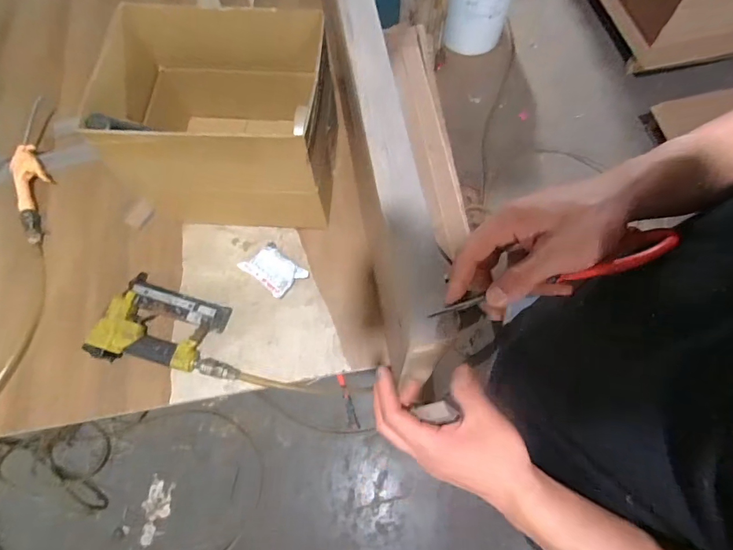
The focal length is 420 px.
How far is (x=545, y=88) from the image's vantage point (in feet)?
5.792

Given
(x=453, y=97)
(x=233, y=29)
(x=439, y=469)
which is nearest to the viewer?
(x=439, y=469)

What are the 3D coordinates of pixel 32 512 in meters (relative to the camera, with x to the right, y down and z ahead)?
(-0.875, 0.625, 1.124)

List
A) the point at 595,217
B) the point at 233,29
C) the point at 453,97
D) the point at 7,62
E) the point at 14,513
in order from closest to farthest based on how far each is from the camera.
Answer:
the point at 595,217 → the point at 233,29 → the point at 7,62 → the point at 14,513 → the point at 453,97

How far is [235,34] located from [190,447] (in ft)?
3.517

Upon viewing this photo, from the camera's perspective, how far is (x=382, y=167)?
387 mm

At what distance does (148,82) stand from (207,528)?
115.4cm

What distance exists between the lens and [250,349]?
27.80 inches

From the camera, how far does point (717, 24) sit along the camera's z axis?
163.3 cm

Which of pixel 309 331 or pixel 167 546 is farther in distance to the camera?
pixel 167 546

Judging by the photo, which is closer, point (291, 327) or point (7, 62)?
point (291, 327)

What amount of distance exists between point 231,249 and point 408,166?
0.484 m

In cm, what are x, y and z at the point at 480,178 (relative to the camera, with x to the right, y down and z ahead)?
(44.8, -37.6, 164.9)

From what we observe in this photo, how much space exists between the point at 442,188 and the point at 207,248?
0.477 meters

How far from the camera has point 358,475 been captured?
122.8cm

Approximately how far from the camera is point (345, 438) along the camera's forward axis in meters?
1.253

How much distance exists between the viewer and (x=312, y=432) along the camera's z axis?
127.5 cm

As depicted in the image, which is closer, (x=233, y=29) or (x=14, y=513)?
(x=233, y=29)

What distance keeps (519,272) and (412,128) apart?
2.233ft

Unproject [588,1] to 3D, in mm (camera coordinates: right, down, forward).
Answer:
(974, -1200, 1848)

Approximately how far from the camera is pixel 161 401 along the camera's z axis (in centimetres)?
68.9

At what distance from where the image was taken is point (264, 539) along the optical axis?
125.2 cm

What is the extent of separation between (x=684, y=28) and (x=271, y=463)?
7.169ft
